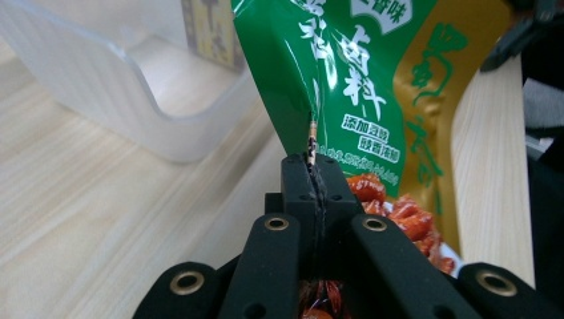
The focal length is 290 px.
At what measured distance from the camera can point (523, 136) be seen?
0.861 feet

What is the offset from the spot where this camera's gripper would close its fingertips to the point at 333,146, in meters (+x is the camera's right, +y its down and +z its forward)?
(0.015, -0.014, 0.023)

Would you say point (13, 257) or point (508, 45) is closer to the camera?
point (13, 257)

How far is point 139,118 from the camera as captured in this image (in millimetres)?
156

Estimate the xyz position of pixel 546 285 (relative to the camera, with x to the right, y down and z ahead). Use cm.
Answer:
(24.0, 11.4, 26.2)

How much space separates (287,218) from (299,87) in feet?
0.203

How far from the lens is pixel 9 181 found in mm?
168

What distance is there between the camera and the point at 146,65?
24.4 centimetres

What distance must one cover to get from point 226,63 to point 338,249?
21.5 centimetres

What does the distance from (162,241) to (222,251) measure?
34 mm

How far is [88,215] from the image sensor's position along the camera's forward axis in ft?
0.536

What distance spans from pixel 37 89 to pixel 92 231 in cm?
12.9

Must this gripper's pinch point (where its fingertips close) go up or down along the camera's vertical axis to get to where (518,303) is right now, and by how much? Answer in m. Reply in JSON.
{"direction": "down", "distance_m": 0.018}

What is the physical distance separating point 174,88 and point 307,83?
0.155 m

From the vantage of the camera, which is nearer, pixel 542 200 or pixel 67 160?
pixel 67 160

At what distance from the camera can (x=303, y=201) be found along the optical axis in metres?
0.078

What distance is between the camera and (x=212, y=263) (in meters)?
0.159

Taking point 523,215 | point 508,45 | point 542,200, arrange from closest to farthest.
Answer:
point 523,215 < point 508,45 < point 542,200

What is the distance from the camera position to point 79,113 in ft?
0.669

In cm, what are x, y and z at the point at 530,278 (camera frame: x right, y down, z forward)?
(15.7, 7.5, 18.1)

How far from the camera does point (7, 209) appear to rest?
0.522 feet

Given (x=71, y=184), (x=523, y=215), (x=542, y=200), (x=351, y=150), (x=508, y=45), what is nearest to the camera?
(x=351, y=150)

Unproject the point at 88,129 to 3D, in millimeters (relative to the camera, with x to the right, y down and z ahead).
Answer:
(-134, -21, 198)

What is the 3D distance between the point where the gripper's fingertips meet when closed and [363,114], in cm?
5.2

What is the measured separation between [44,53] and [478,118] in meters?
0.329

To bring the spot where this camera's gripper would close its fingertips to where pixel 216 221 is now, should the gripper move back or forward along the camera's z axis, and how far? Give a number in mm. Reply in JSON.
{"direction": "forward", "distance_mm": 60}
